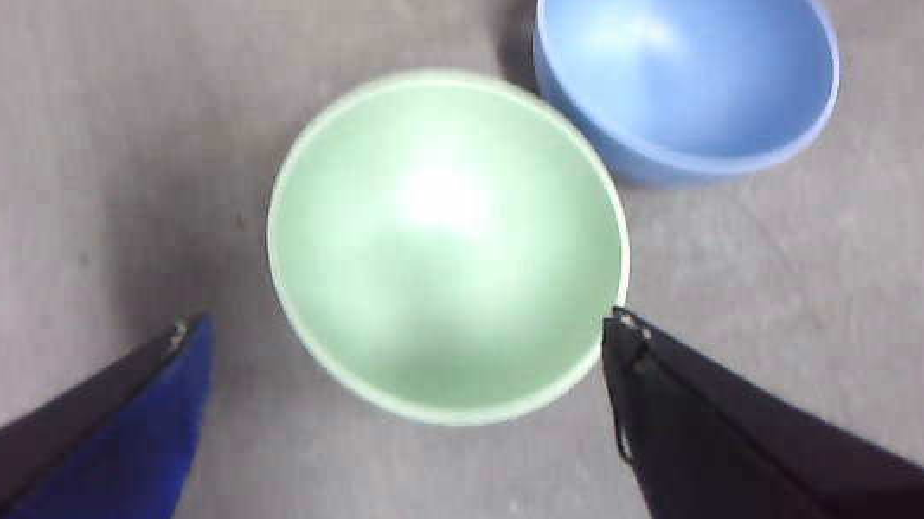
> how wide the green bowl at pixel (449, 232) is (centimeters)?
Somewhere near 14.9 cm.
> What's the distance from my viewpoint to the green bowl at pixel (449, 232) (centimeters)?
Roughly 39.8 cm.
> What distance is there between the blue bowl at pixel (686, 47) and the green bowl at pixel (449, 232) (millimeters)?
About 181 mm.
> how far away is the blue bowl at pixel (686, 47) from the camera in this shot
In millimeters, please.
Roughly 452 mm.
